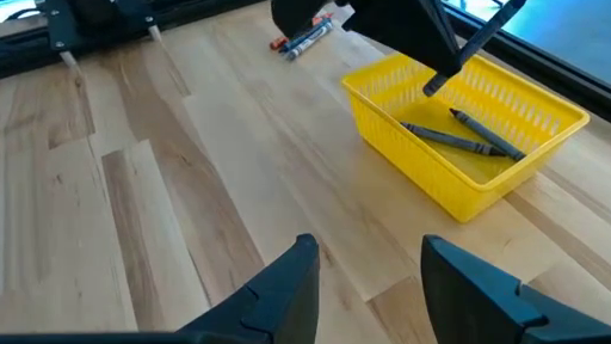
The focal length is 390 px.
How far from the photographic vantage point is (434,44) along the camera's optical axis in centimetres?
24.2

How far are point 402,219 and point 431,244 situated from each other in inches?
7.50

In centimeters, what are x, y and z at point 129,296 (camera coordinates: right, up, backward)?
(-11.8, -8.4, -26.7)

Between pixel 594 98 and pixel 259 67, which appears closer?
pixel 594 98

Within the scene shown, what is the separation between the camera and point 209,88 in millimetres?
434

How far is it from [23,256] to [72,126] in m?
0.157

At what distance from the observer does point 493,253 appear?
251mm

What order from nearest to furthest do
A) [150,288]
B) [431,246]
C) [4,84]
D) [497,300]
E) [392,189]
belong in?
[497,300], [431,246], [150,288], [392,189], [4,84]

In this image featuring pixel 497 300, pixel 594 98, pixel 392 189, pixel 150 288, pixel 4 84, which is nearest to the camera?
pixel 497 300

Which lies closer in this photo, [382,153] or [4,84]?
[382,153]

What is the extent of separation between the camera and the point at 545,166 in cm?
29.6

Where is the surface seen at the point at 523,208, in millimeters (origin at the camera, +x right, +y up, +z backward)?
(162, -27, -273)

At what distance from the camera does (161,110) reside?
1.362ft

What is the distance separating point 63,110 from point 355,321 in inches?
15.14

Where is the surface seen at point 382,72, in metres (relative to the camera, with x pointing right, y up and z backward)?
(0.066, 0.085, -0.328)

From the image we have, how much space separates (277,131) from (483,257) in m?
0.210

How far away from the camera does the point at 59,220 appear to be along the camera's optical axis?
1.066 feet

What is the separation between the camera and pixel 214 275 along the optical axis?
27.0cm

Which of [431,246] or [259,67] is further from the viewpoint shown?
[259,67]

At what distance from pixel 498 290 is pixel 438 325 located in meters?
0.024

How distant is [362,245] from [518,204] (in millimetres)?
122

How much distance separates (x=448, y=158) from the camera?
1.024ft

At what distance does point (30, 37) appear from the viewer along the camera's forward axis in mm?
522
